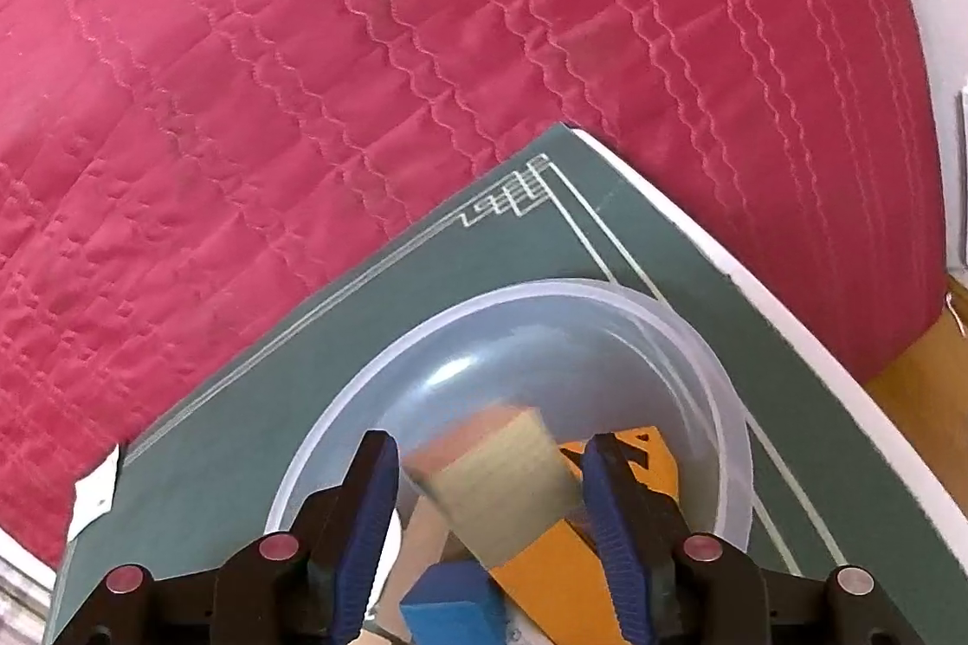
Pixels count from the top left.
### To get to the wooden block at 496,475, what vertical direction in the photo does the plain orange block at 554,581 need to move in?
Up

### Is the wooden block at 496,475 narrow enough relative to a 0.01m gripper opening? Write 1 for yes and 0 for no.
0

